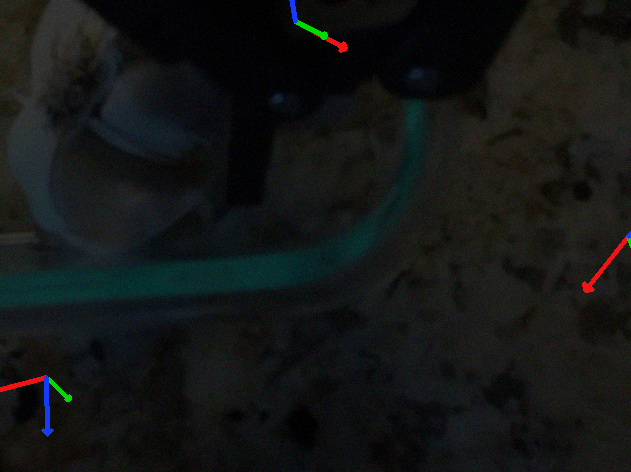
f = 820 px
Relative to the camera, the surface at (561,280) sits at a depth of 0.192 m.
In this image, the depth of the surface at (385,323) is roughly 0.183 m.
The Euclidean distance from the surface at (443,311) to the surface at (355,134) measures 0.044 m.
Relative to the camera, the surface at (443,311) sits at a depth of 0.186 m.
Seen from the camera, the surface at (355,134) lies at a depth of 0.189 m.
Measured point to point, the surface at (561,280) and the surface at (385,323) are 0.041 m apart.
